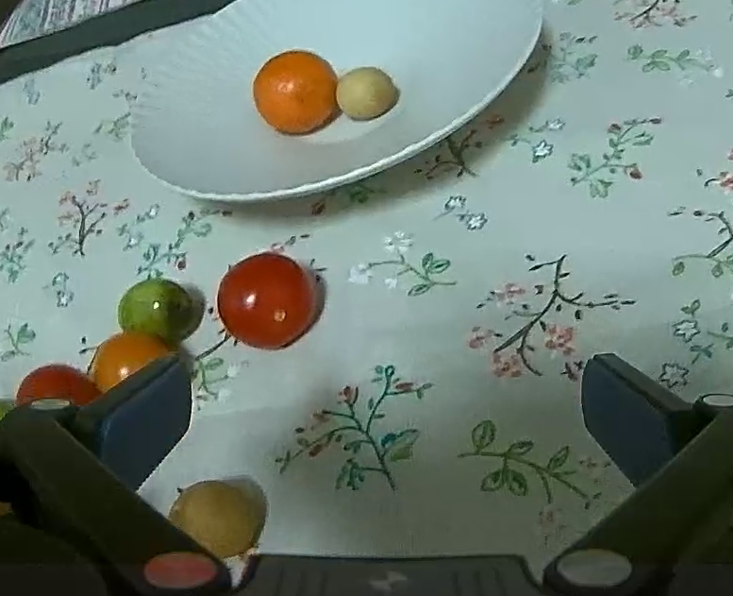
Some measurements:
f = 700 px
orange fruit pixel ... (294, 91)
